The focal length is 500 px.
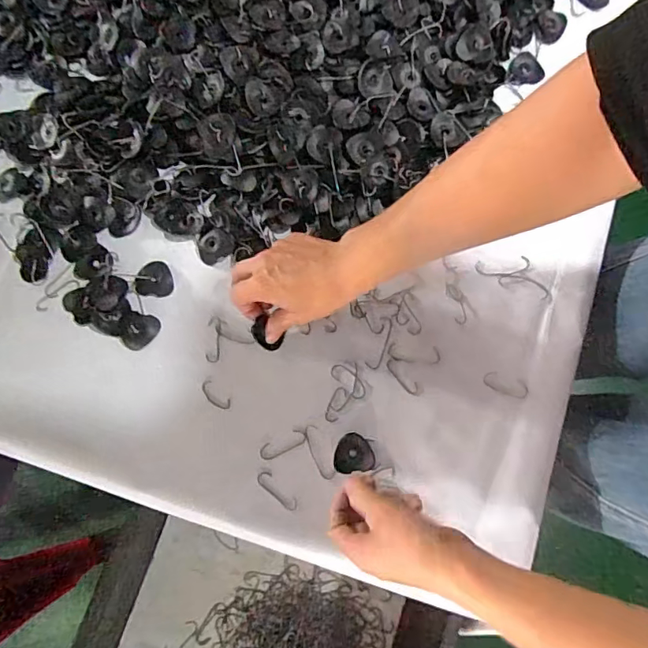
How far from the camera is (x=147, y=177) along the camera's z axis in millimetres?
485

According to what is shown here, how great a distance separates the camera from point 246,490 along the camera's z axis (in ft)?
1.45

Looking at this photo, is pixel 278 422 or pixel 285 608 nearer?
pixel 278 422

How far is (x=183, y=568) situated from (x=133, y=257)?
0.36 meters

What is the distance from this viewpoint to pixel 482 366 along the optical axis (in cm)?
46.6

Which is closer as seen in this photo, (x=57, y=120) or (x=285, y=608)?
(x=57, y=120)

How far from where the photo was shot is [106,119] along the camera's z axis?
483 millimetres

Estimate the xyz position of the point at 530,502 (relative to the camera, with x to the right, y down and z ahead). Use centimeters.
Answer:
(18.4, 16.0, 44.7)

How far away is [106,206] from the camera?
0.48 meters

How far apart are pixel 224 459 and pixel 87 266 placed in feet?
0.74

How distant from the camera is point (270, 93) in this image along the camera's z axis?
0.47 meters

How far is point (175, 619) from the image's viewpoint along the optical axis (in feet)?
1.88

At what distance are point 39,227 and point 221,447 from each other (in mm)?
275

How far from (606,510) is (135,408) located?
0.43 metres

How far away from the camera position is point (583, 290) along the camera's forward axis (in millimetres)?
488

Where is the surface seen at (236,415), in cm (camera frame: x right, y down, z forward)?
(-7.9, 8.3, 45.6)

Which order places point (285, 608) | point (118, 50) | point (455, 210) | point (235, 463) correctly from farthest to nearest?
point (285, 608), point (118, 50), point (235, 463), point (455, 210)

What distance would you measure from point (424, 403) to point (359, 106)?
0.29 metres

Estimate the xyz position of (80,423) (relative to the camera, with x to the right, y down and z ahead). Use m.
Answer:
(-0.219, 0.090, 0.451)

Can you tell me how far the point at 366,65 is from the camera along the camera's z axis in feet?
1.60

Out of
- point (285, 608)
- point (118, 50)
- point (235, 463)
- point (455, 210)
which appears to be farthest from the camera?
point (285, 608)

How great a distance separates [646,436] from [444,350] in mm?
173

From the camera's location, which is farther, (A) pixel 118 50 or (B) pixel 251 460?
(A) pixel 118 50
